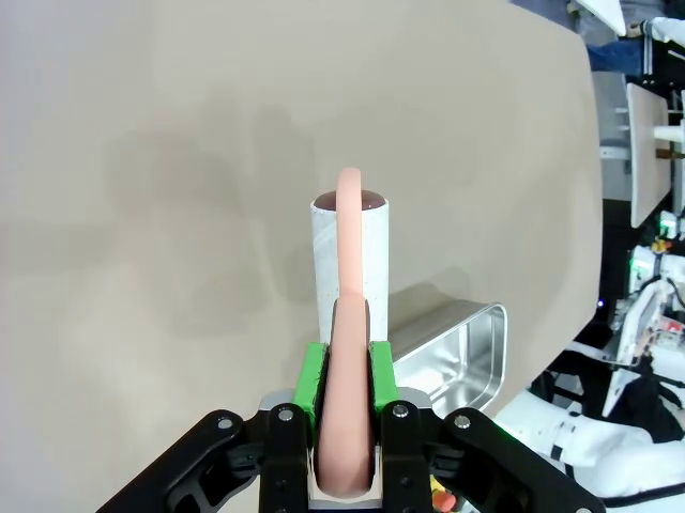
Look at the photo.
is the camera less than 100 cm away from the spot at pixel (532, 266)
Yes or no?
Yes
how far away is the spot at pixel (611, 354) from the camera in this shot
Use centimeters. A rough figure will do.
151 cm
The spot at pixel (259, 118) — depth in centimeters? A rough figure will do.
26 cm
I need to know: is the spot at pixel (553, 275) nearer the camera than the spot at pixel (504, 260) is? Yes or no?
No
